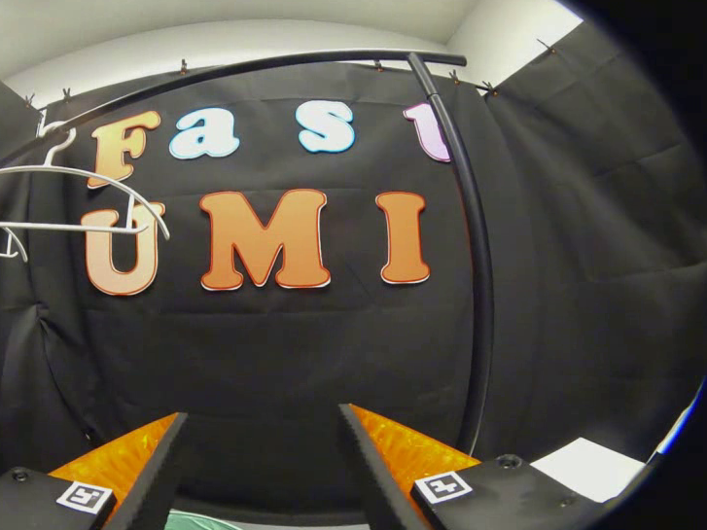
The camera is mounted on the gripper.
Give the depth of the surface at (265, 335) relative to the camera. Round it.
Answer:
34 inches
Does the surface at (225, 464) fall at a range of less than 20 inches from the camera? Answer yes or no.
Answer:
no
Give me the depth of the surface at (401, 170). Round it.
Answer:
40 inches
Between the surface at (276, 176) and the surface at (401, 170), how far is it? Round it.
Answer:
17 inches
Estimate the camera's range to the surface at (403, 262). Round it.
Answer:
38 inches
Find the distance between the surface at (265, 335) and the surface at (403, 262). Round it.
Answer:
19 inches
